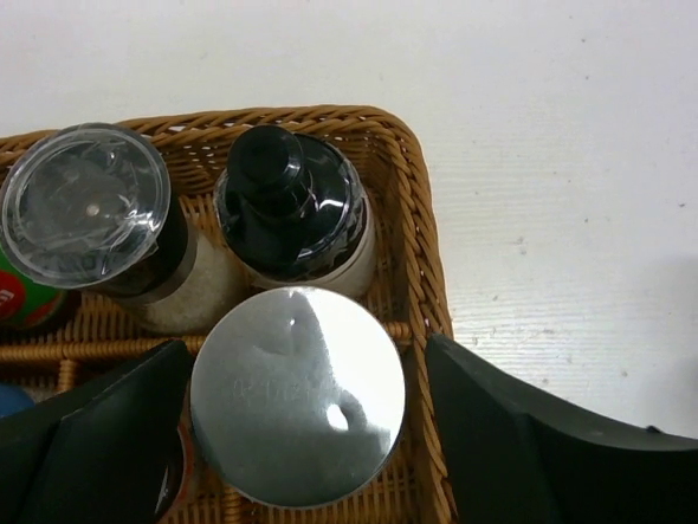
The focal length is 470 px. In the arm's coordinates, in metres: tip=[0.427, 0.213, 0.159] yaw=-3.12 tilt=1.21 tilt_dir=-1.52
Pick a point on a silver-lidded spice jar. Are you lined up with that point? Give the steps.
Silver-lidded spice jar: pixel (299, 393)
Spot straight below the gripper: (305, 348)
Gap right in the picture ≈ 0.003 m
Gap up in the picture ≈ -0.018 m
Picture right, in the arm's axes = (cos(yaw), sin(yaw)) = (cos(-3.12), sin(-3.12)) = (-1.000, -0.022)
Picture up, in the arm's axes = (-sin(yaw), cos(yaw)) = (0.022, -1.000)
Move = gap right × picture right + gap up × picture up = 0.003 × (-1.000, -0.022) + (-0.018) × (0.022, -1.000) = (-0.003, 0.018) m
Target = tip + move = (0.427, 0.213) + (-0.003, 0.018) = (0.424, 0.231) m
Distance to move = √((-0.003)² + 0.018²) = 0.018 m
Lined up (within 0.02 m)? 0.018 < 0.02, so yes
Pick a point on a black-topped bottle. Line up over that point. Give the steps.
Black-topped bottle: pixel (291, 204)
Spot straight below the gripper: (305, 348)
Gap right in the picture ≈ -0.004 m
Gap up in the picture ≈ 0.049 m
Picture right, in the arm's axes = (cos(yaw), sin(yaw)) = (cos(-3.12), sin(-3.12)) = (-1.000, -0.022)
Picture up, in the arm's axes = (-sin(yaw), cos(yaw)) = (0.022, -1.000)
Move = gap right × picture right + gap up × picture up = -0.004 × (-1.000, -0.022) + 0.049 × (0.022, -1.000) = (0.005, -0.049) m
Target = tip + move = (0.427, 0.213) + (0.005, -0.049) = (0.432, 0.164) m
Distance to move = √(0.005² + (-0.049)²) = 0.049 m
Lined up already (within 0.02 m)? 0.049 ≥ 0.02, so no
